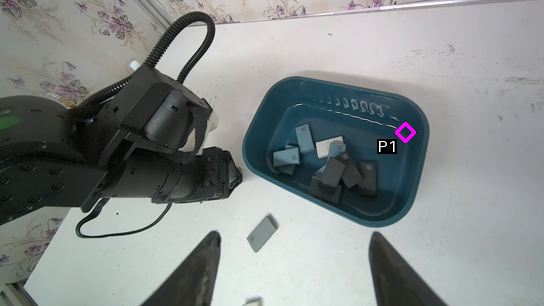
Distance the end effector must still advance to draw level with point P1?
21.5 cm along the approach axis.
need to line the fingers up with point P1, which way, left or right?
My answer: right.
